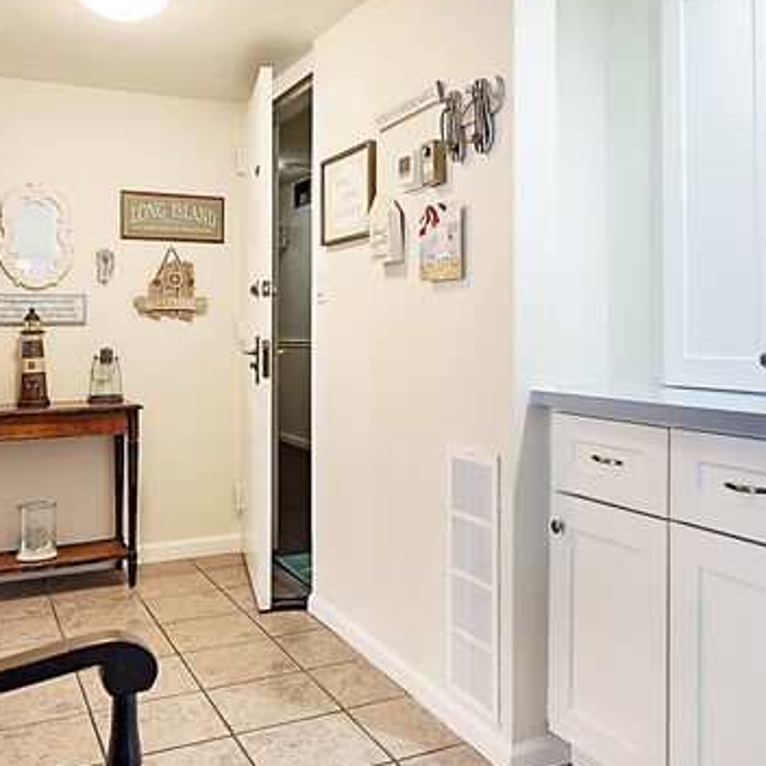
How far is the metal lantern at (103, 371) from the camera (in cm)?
407.8
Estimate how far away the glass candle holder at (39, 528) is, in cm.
388.5
